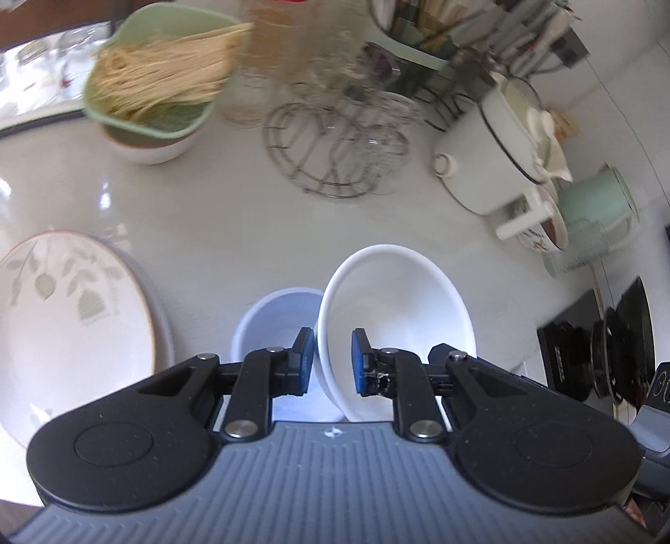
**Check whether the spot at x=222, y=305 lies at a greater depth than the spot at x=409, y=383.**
yes

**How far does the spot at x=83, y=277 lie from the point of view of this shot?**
roughly 0.201 metres

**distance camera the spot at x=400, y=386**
roughly 0.080 metres

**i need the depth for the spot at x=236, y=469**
roughly 0.047 metres

